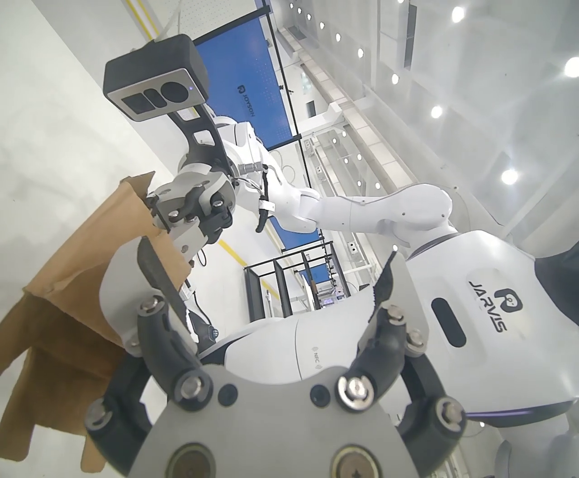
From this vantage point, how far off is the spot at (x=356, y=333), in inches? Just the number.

15.2

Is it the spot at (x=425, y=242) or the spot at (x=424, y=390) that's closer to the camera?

spot at (x=424, y=390)

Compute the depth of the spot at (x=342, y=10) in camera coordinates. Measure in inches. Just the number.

184.6

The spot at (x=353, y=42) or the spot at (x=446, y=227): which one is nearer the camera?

spot at (x=446, y=227)

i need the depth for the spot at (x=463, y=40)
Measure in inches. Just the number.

114.6

